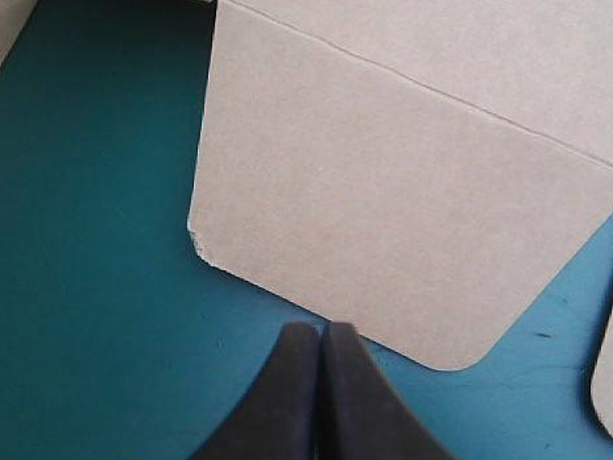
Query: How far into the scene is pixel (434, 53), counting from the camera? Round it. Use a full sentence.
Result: The distance between the lens and pixel (434, 53) is 10 in.
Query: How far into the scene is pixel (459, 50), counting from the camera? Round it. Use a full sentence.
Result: The distance between the lens and pixel (459, 50) is 10 in.
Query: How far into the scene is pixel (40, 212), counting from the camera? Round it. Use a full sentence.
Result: The distance between the lens and pixel (40, 212) is 11 in.
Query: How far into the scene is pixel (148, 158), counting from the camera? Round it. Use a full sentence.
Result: The distance between the lens and pixel (148, 158) is 11 in.
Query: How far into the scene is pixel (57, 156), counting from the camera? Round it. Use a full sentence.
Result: The distance between the lens and pixel (57, 156) is 11 in.
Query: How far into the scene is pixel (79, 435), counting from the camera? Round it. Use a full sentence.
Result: The distance between the lens and pixel (79, 435) is 10 in.
